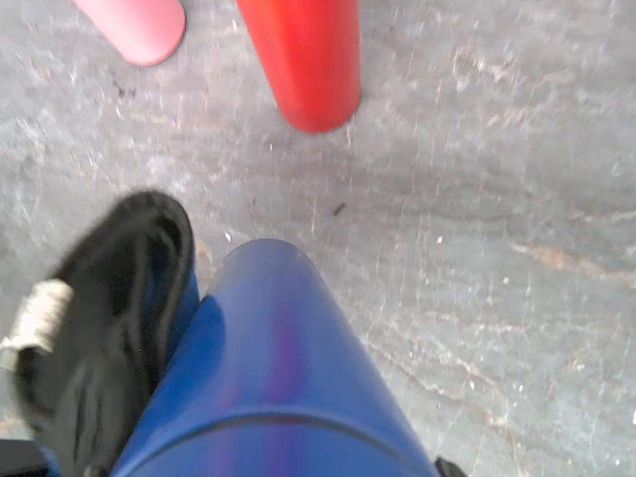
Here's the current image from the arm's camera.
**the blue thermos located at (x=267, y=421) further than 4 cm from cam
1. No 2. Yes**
2

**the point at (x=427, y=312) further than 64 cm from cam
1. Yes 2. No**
2

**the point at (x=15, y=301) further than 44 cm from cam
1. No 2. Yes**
1

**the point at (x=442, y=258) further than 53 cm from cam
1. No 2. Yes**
1

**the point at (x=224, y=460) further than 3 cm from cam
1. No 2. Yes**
2

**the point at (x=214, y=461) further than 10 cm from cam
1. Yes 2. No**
2

